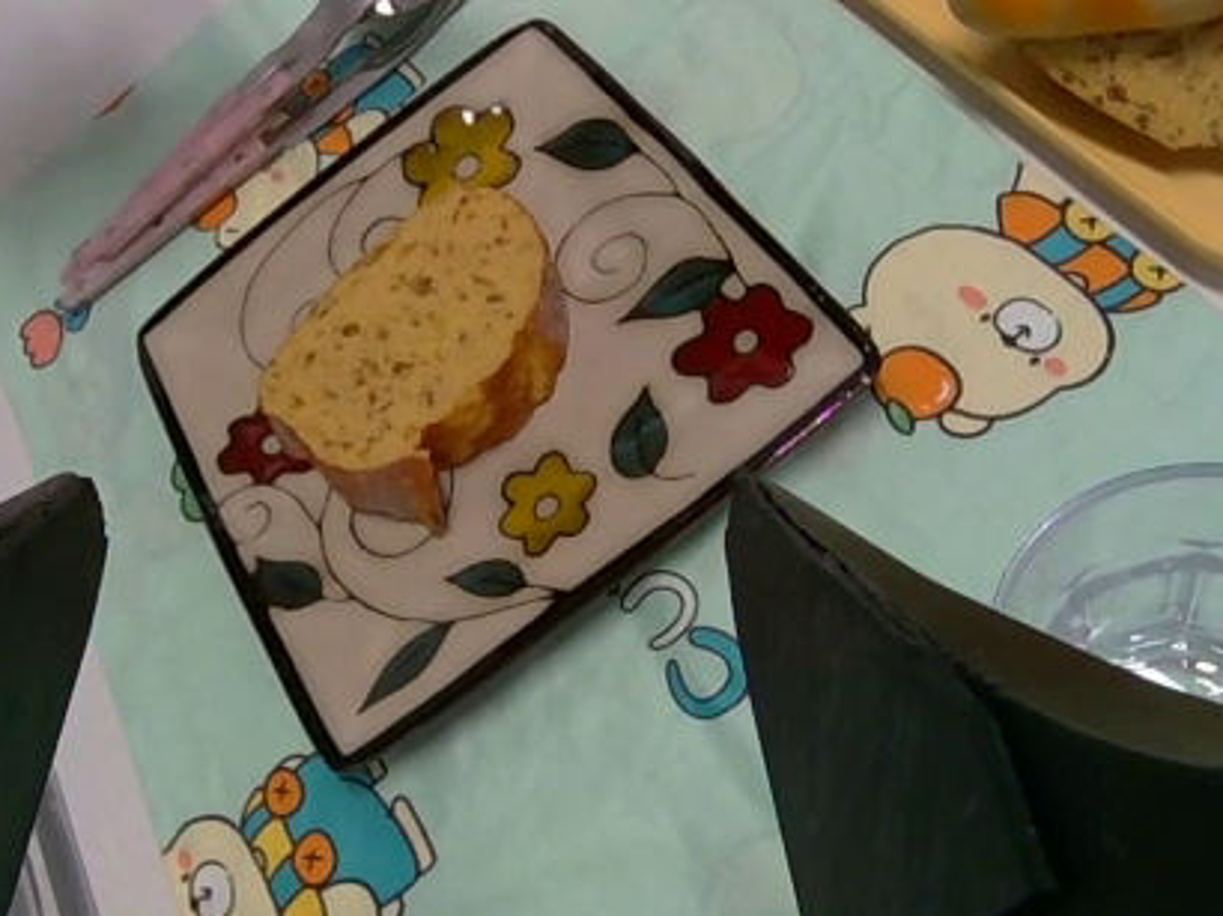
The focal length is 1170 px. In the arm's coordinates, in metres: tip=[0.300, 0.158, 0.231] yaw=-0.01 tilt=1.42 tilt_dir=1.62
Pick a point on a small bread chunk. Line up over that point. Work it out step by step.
Small bread chunk: at (1194, 85)
Going straight down, the gripper lands at: (747, 795)
Gap right in the image ≈ 0.155 m
Gap up in the image ≈ 0.178 m
Image right, in the arm's axes = (cos(yaw), sin(yaw)) = (cos(-0.01), sin(-0.01)) = (1.000, -0.010)
Image up, in the arm's axes = (-sin(yaw), cos(yaw)) = (0.010, 1.000)
Move = gap right · image right + gap up · image up = 0.155 · (1.000, -0.010) + 0.178 · (0.010, 1.000) = (0.157, 0.176) m
Goal = tip + move = (0.300, 0.158) + (0.157, 0.176) = (0.457, 0.334) m
Length of the move = √(0.157² + 0.176²) = 0.236 m
Lined up before the move (within 0.02 m)? 0.236 ≥ 0.02, so no
